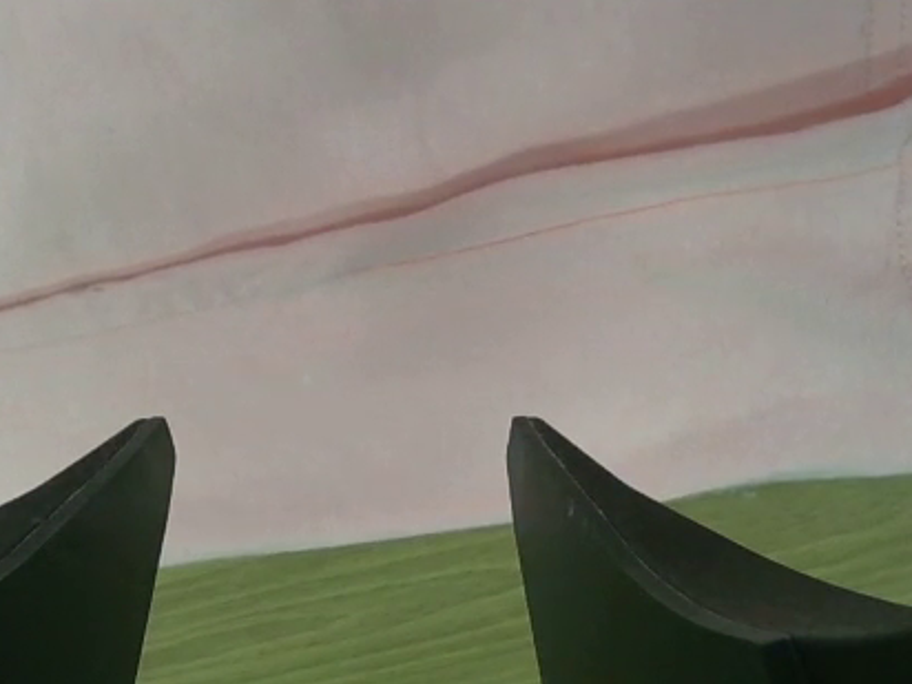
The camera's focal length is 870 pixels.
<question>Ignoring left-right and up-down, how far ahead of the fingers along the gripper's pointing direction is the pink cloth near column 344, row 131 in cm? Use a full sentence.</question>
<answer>Ignoring sideways offset, the pink cloth is ahead of the fingertips along the gripper's axis by 9.5 centimetres.</answer>
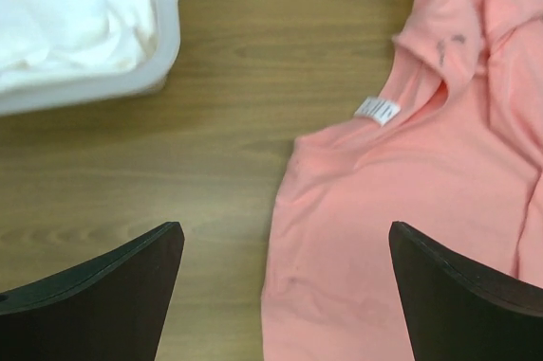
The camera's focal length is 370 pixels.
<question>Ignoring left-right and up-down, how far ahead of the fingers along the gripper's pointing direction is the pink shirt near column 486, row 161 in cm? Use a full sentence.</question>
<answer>Ignoring sideways offset, the pink shirt is ahead of the fingertips along the gripper's axis by 16.4 centimetres.</answer>
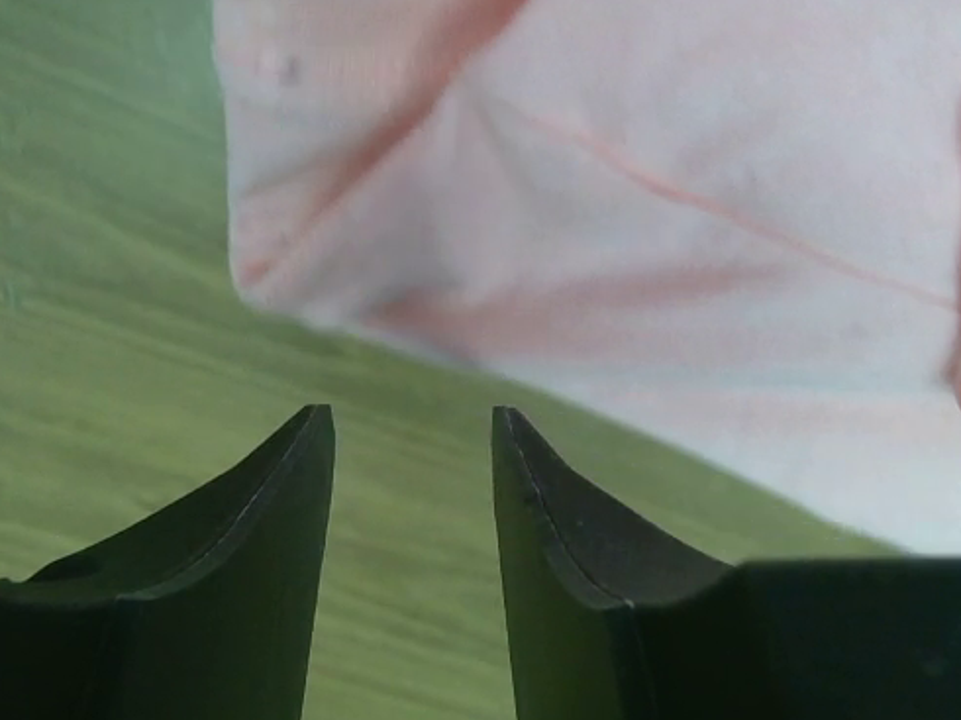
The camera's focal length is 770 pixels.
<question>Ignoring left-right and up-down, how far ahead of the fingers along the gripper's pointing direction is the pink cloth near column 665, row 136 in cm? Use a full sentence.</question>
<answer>Ignoring sideways offset, the pink cloth is ahead of the fingertips along the gripper's axis by 4.4 centimetres.</answer>
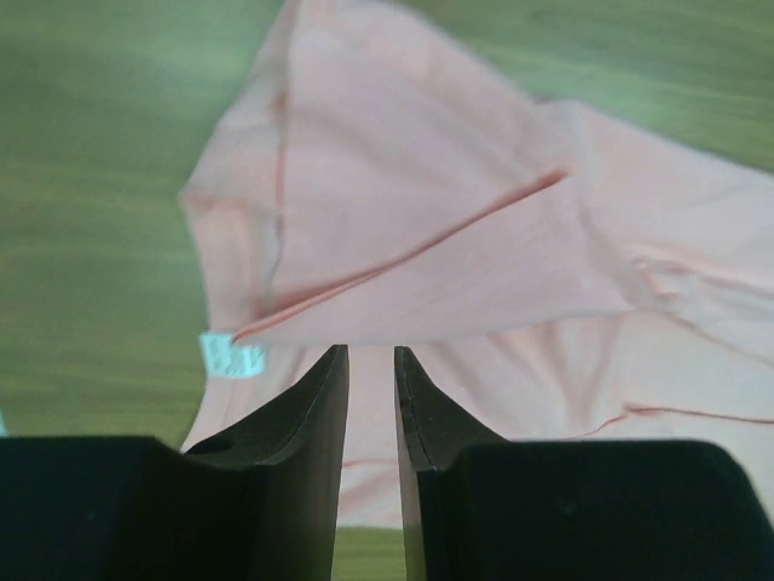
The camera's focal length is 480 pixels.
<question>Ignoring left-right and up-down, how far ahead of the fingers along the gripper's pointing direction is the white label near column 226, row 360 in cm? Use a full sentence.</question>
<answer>Ignoring sideways offset, the white label near column 226, row 360 is ahead of the fingertips along the gripper's axis by 5.7 centimetres.</answer>
